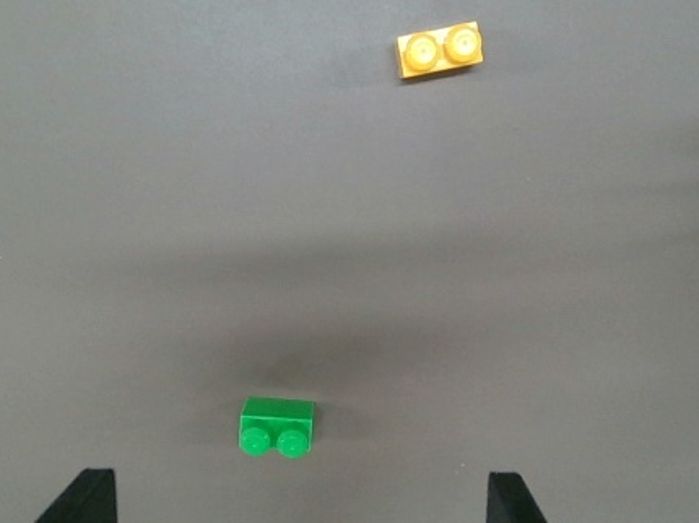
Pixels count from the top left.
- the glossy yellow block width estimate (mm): 31
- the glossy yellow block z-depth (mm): 479
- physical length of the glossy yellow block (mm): 64
